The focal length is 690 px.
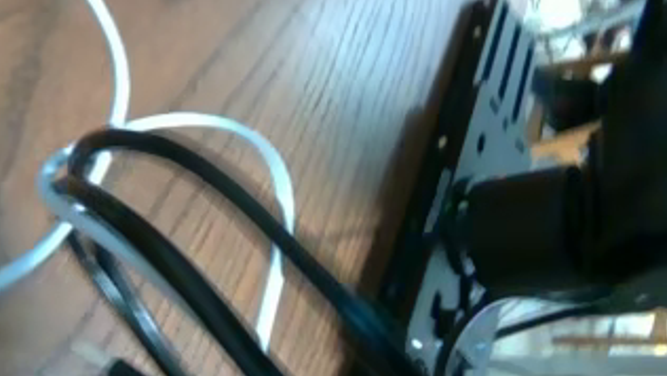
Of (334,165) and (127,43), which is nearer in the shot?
(127,43)

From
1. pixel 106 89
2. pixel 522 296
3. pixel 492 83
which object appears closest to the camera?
pixel 106 89

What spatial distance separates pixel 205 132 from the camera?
281 millimetres

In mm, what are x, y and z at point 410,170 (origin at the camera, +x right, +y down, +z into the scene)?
(43, -10, 399)

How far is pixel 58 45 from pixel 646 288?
245mm

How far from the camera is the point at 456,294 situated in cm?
35.3

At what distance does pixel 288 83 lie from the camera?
32.9 cm

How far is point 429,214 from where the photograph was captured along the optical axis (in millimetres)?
362

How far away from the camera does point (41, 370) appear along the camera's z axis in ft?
0.685

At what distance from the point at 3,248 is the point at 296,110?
6.31 inches

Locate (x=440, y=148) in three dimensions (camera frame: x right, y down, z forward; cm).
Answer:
(6.1, -2.3, 40.6)

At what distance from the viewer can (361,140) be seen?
1.207 ft

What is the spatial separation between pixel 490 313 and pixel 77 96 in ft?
0.766

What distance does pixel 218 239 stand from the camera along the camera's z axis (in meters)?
0.278

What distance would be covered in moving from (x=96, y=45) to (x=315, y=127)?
4.86 inches

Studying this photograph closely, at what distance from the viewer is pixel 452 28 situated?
0.474 metres

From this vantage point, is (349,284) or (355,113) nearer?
(349,284)

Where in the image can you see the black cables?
(264, 229)
